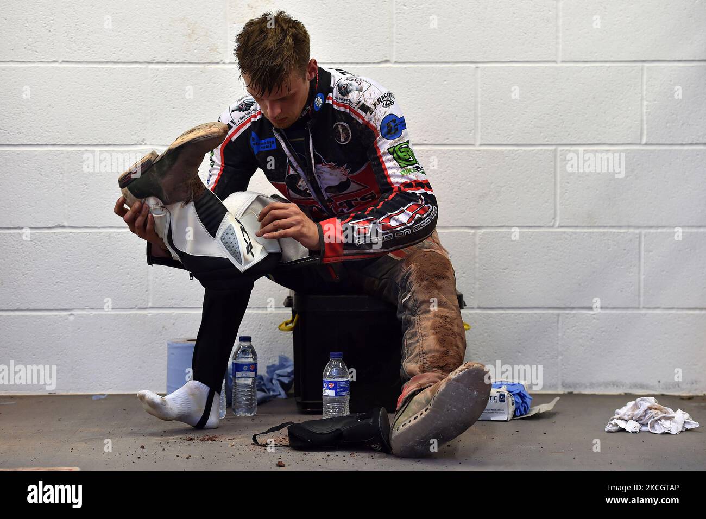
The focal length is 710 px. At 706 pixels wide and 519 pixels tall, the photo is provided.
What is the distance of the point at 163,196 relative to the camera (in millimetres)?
1768

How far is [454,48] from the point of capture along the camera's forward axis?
2525 mm

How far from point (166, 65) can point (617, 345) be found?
1.90 meters

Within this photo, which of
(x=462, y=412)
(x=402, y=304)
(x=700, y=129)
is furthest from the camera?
(x=700, y=129)

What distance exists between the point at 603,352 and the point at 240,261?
1.42 m

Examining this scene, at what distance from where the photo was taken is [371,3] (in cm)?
252

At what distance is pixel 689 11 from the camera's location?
2502mm

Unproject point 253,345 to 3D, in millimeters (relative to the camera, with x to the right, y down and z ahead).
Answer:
(-359, 312, 2574)

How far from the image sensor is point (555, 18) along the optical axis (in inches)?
99.0

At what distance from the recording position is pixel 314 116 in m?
2.01

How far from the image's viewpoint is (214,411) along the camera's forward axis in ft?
6.39

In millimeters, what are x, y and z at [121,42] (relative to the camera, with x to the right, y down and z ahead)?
(-825, -774, 2527)

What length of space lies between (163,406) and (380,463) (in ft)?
1.92

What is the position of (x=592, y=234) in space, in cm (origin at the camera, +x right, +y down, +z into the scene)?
(86, -9, 253)

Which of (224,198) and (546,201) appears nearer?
(224,198)

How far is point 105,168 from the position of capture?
8.37ft

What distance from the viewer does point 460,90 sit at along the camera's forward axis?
2.54 m

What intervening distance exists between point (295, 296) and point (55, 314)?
37.6 inches

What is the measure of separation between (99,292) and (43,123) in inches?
25.1

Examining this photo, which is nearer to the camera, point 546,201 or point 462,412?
point 462,412

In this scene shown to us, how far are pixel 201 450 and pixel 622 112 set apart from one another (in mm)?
1839

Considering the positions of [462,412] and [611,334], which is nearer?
[462,412]

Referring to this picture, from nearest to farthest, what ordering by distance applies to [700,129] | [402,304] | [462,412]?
[462,412] → [402,304] → [700,129]
